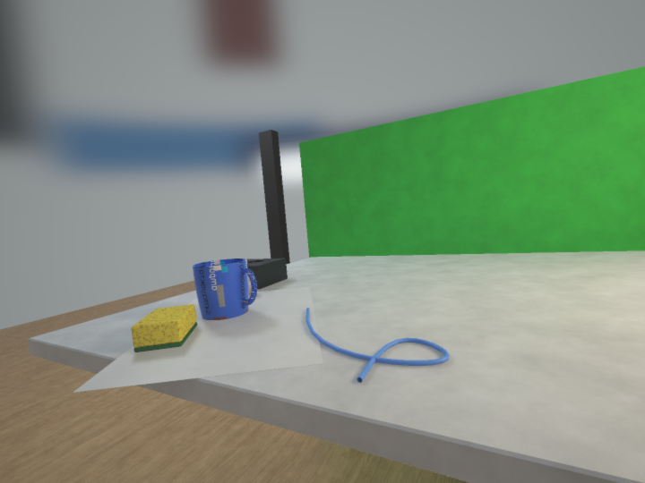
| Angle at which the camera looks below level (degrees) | 4 |
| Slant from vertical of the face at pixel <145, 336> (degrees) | 0 |
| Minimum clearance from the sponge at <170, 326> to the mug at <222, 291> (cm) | 2.2 |
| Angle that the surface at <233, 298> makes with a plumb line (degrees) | 5 |
